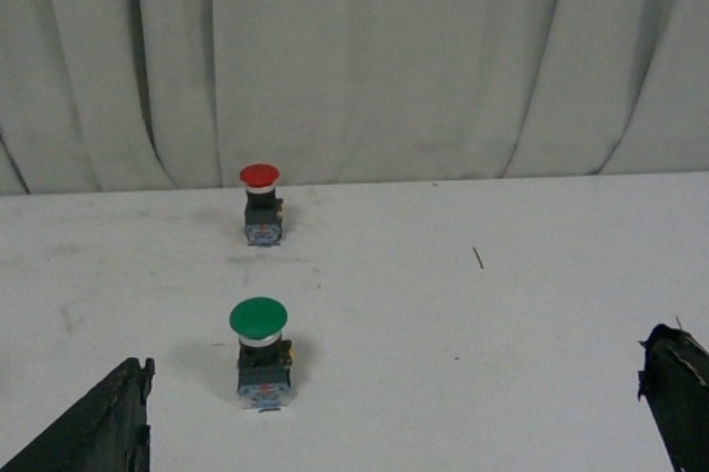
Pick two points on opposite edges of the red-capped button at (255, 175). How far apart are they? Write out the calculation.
True size ≈ 3.7 cm
Opposite edges: (240, 175), (278, 175)
Size in pixels = 278 − 240 = 38 px
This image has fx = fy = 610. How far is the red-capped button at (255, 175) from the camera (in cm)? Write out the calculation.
Depth = focal length × true size ÷ size in pixels = 610 × 3.7 ÷ 38 = 59.4 cm
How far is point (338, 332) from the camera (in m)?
0.498
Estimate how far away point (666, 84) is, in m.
0.642
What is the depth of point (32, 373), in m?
0.464
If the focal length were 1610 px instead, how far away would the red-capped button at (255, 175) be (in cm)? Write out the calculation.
Depth = focal length × true size ÷ size in pixels = 1610 × 3.7 ÷ 38 = 156.8 cm
